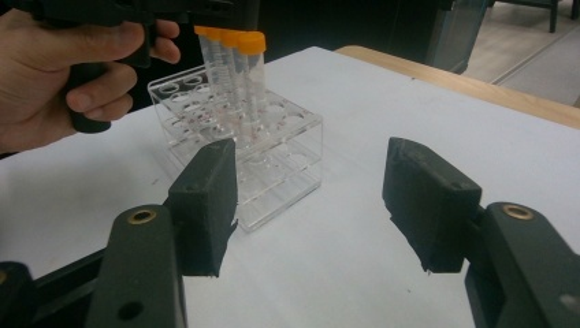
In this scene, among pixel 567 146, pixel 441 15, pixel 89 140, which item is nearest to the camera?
pixel 567 146

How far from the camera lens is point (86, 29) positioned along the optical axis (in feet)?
0.528

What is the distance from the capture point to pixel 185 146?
1.044 feet

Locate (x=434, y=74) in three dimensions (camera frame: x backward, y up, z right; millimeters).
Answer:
(-479, 145, 234)

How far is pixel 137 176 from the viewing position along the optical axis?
0.288 m

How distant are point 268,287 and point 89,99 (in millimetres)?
170

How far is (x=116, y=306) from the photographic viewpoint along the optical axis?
0.048 m

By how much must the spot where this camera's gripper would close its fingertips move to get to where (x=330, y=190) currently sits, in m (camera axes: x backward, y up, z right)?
(-0.152, -0.017, 0.027)

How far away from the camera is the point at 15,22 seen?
0.160m

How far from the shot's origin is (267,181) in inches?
10.69

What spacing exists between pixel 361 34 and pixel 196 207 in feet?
4.816

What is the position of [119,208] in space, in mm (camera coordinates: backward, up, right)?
(-257, -39, -147)

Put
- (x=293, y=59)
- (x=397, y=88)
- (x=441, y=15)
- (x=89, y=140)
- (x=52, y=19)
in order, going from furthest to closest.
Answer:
1. (x=441, y=15)
2. (x=293, y=59)
3. (x=397, y=88)
4. (x=89, y=140)
5. (x=52, y=19)

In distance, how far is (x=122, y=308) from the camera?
4.8 centimetres

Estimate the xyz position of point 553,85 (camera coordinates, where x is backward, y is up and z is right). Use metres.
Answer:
(-1.856, 0.494, 1.656)

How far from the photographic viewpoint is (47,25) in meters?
0.161

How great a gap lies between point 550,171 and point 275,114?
0.840 ft

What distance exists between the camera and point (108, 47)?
16.5cm

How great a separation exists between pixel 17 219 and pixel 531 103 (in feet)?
1.938

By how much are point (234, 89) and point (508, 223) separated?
0.232 metres

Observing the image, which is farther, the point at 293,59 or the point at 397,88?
the point at 293,59

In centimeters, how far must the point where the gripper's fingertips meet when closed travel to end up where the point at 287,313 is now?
11.3

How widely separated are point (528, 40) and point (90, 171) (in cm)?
326.7

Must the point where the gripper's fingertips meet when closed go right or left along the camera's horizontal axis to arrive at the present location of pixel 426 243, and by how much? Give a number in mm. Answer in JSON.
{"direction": "right", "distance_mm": 29}

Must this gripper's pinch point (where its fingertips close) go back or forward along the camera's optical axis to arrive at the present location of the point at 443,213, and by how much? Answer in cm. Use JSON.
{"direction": "back", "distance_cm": 3.7}

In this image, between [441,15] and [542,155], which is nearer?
[542,155]

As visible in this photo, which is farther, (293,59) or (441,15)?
(441,15)
